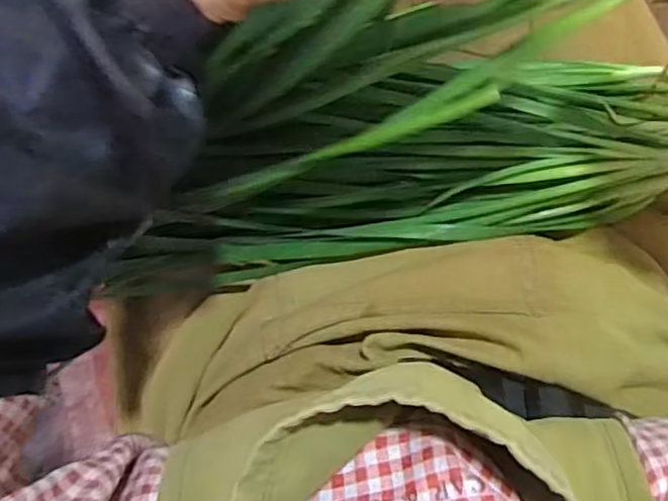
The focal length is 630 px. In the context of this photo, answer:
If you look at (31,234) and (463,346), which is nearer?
(31,234)

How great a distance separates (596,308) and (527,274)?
4.2 centimetres

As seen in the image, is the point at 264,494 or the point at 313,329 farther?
the point at 313,329

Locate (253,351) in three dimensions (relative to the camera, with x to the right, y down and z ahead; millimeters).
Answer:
(-39, 51, 358)

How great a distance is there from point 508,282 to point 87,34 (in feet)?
0.77

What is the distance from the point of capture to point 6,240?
23.7cm

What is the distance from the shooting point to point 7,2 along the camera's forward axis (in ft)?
0.71

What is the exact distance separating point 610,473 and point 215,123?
0.765 feet

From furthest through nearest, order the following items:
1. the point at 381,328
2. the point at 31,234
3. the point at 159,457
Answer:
the point at 381,328
the point at 159,457
the point at 31,234

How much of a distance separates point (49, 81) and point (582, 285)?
27.2cm

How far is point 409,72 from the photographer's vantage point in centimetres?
33.1

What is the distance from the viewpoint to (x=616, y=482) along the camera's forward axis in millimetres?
234

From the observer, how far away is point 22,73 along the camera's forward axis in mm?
227

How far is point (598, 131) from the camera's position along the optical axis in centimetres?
32.5

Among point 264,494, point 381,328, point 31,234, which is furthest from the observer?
point 381,328

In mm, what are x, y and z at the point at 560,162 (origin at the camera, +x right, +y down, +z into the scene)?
(129, -50, 336)

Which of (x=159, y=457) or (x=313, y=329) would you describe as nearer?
(x=159, y=457)

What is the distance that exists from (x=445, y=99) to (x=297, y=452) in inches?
6.06

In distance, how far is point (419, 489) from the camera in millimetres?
219

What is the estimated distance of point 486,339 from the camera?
310 millimetres

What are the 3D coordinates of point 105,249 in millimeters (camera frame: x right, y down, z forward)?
(-90, -2, 282)

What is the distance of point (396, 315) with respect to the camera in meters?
0.33

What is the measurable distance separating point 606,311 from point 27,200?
27.2cm
